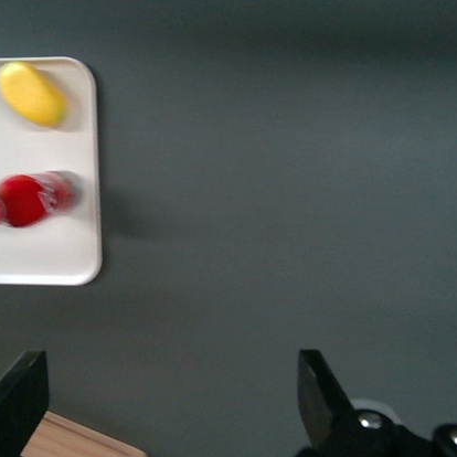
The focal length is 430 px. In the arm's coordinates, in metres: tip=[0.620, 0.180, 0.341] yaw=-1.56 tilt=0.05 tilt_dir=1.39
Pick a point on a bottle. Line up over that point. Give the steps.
Bottle: pixel (24, 199)
Spot straight below the gripper: (202, 220)
Offset right in the image: about -0.155 m
Offset up in the image: about 0.040 m
Image right, in the arm's axes = (cos(yaw), sin(yaw)) = (cos(-1.56), sin(-1.56)) = (0.011, -1.000)
Image up, in the arm's axes = (-sin(yaw), cos(yaw)) = (1.000, 0.011)
Move = offset right * image right + offset up * image up = -0.155 * (0.011, -1.000) + 0.040 * (1.000, 0.011) = (0.038, 0.155) m
Goal = tip + move = (0.620, 0.180) + (0.038, 0.155) = (0.658, 0.335) m
Length of the move = sqrt(0.038^2 + 0.155^2) = 0.160 m
Lined up before moving (within 0.02 m)? 0.160 >= 0.02, so no
